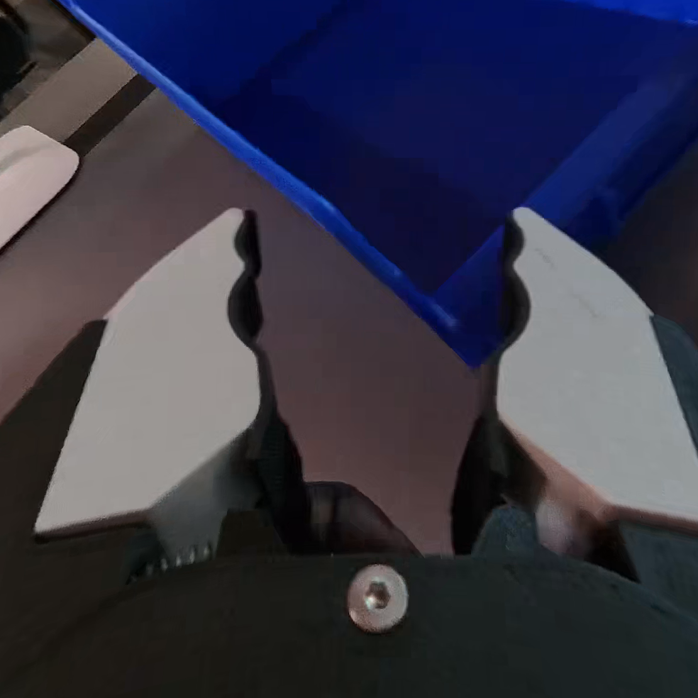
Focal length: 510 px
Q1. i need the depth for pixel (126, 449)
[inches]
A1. 2.9 in

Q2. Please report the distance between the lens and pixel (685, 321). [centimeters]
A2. 15.8 cm

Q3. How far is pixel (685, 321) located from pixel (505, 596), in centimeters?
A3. 14.4 cm

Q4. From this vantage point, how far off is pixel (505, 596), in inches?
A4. 2.1 in

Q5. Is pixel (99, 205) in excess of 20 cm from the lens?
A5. yes

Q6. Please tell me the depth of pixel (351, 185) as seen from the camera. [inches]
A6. 9.7 in

